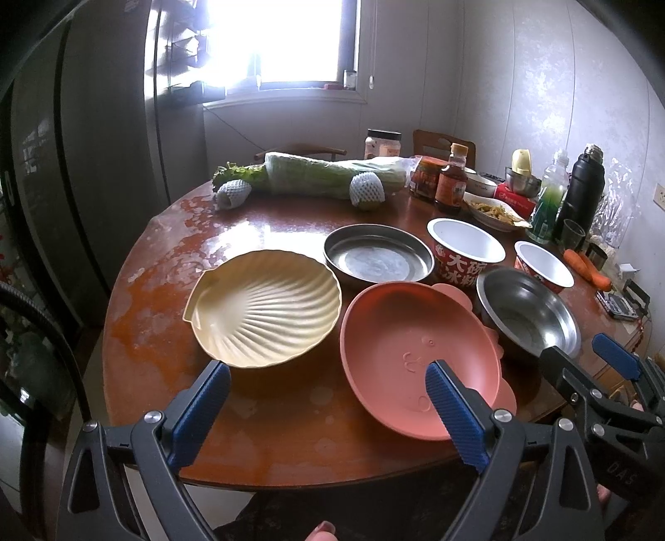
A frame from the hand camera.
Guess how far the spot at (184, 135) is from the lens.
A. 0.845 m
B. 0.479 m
A. 0.845 m
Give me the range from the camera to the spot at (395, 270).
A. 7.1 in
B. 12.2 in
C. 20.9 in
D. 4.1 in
B. 12.2 in
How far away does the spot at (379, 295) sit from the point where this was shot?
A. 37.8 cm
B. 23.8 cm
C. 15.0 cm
B. 23.8 cm
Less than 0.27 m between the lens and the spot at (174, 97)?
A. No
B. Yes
A. No
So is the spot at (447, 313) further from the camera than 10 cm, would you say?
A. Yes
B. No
A. Yes
